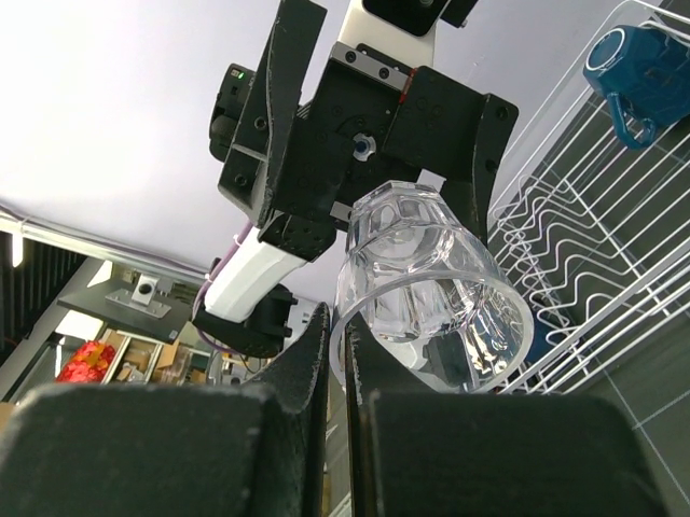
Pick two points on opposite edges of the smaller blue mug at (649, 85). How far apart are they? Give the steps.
Physical size ≈ 12.5 cm
Edge pixels: (618, 26), (670, 124)
Size in pixels = √((670 - 618)² + (124 - 26)²) = 111 px
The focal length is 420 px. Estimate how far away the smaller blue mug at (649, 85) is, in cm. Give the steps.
Distance = focal length × physical size / size in pixels = 420 × 12.5 / 111 = 47.3 cm
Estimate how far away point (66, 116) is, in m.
0.70
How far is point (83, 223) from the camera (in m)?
0.83
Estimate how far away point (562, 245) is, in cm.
60.9
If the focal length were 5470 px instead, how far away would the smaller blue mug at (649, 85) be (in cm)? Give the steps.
Distance = focal length × physical size / size in pixels = 5470 × 12.5 / 111 = 616.0 cm
